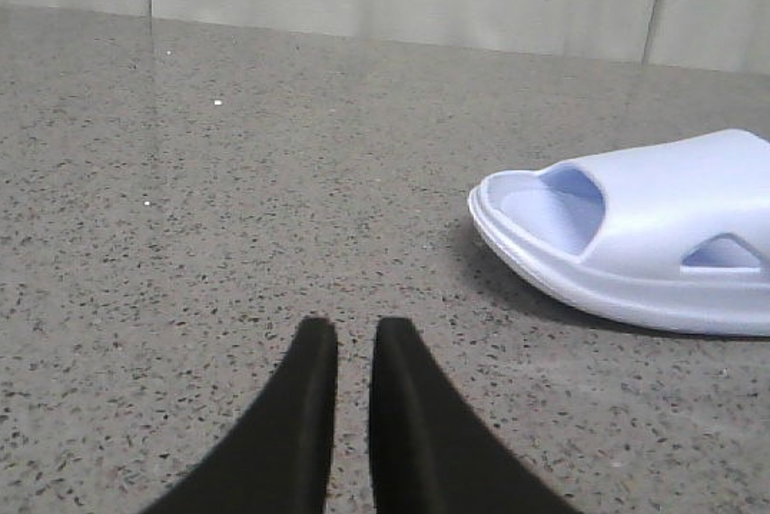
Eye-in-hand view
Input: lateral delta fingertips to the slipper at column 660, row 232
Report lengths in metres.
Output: 0.113 metres to the right
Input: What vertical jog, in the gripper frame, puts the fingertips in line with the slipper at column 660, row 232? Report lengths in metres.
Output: 0.042 metres down
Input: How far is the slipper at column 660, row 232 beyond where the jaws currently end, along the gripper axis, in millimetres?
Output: about 137 millimetres
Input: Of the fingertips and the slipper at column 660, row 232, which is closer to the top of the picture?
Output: the slipper at column 660, row 232
